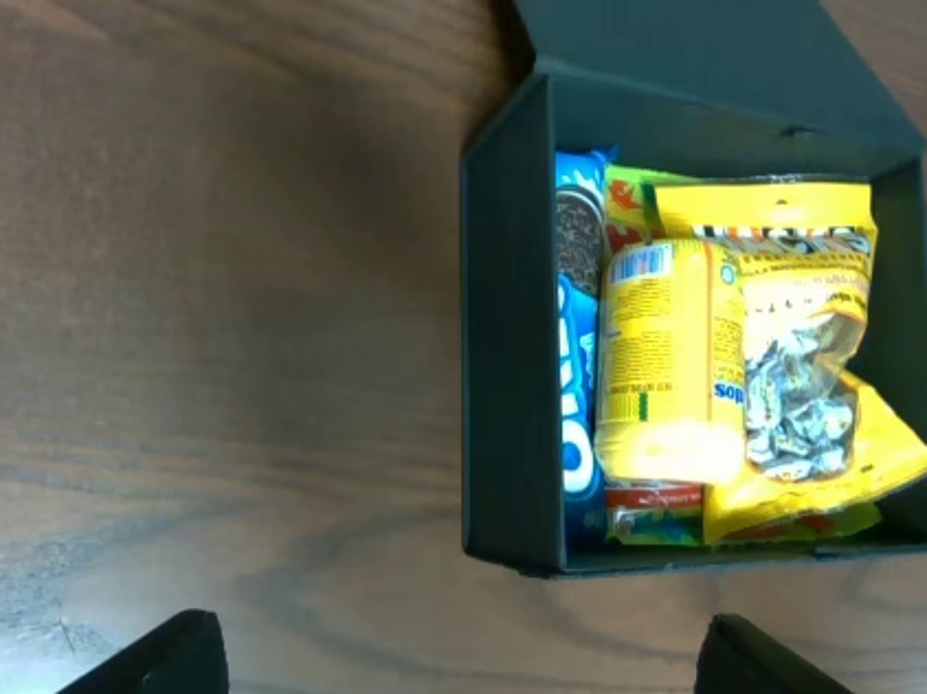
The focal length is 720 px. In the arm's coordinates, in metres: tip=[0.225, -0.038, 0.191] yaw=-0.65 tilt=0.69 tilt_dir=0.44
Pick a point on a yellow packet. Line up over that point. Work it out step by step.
Yellow packet: pixel (833, 453)
Where the gripper would land: (270, 548)
Offset right in the picture ≈ 0.229 m
Offset up in the picture ≈ 0.041 m
Picture right, in the arm's axes = (cos(yaw), sin(yaw)) = (cos(-0.65), sin(-0.65)) = (0.796, -0.605)
Picture up, in the arm's axes = (-sin(yaw), cos(yaw)) = (0.605, 0.796)
Move = offset right * picture right + offset up * picture up = 0.229 * (0.796, -0.605) + 0.041 * (0.605, 0.796) = (0.207, -0.106) m
Goal = tip + move = (0.225, -0.038) + (0.207, -0.106) = (0.432, -0.144) m
Length of the move = sqrt(0.207^2 + (-0.106)^2) = 0.233 m
Lined up already (within 0.02 m)? 0.233 >= 0.02, so no
